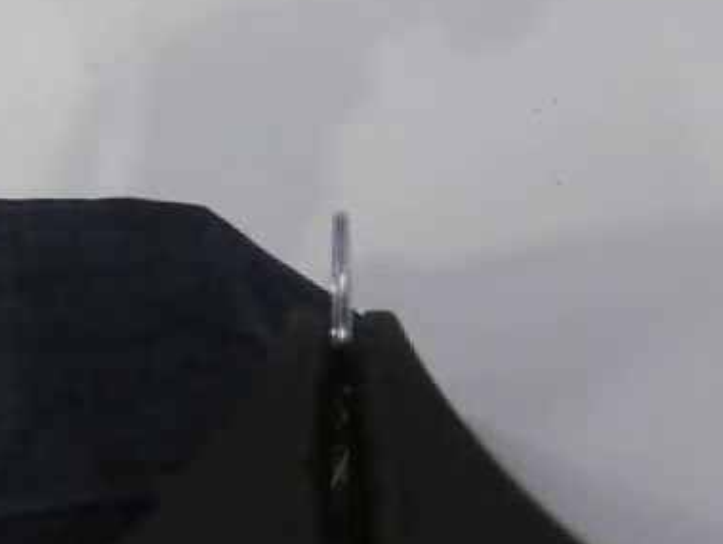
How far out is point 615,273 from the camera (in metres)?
0.33

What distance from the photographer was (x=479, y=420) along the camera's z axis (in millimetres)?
315

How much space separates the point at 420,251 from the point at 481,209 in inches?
1.10

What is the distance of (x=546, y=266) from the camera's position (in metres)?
0.33

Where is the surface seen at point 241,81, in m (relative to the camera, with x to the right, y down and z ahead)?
(-0.054, -0.085, 0.413)

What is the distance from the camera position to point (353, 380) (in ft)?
0.34

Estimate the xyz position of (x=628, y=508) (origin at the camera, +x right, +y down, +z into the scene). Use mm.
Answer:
(80, 70, 291)

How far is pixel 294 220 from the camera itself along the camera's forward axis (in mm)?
370

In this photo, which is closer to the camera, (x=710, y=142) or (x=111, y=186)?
(x=710, y=142)

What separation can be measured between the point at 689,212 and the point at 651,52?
0.239ft

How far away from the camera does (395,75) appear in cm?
39.0

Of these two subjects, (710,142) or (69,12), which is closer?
(710,142)

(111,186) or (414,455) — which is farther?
(111,186)

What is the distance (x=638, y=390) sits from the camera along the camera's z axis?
30.6 centimetres

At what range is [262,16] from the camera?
16.89 inches

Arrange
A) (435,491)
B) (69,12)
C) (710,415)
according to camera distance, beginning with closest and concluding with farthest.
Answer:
(435,491) < (710,415) < (69,12)

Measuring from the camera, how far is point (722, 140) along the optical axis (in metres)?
0.34

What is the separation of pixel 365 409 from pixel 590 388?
0.752 ft

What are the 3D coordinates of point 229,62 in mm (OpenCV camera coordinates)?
(-60, -96, 420)

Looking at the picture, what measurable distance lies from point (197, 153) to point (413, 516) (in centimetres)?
33.9

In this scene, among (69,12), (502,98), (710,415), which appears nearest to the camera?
(710,415)

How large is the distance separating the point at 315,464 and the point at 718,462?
0.23 metres

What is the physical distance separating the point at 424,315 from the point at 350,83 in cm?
11.6
